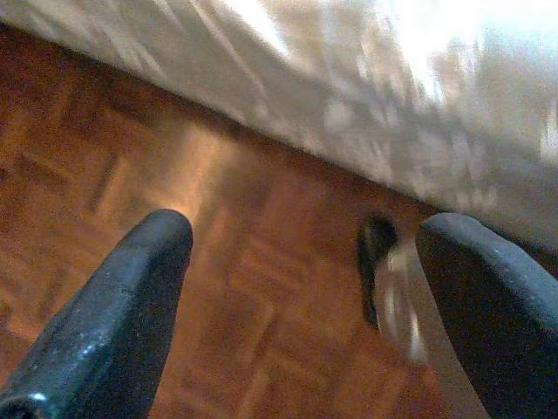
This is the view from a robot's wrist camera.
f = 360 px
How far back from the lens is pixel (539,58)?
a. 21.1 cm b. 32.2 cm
a. 21.1 cm
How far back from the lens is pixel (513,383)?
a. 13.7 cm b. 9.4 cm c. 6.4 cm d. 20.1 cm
c. 6.4 cm
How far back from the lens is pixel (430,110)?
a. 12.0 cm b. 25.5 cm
b. 25.5 cm
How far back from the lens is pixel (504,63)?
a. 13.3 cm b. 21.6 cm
b. 21.6 cm
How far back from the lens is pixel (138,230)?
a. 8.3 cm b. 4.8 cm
a. 8.3 cm
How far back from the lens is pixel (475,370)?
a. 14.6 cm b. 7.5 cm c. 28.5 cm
b. 7.5 cm
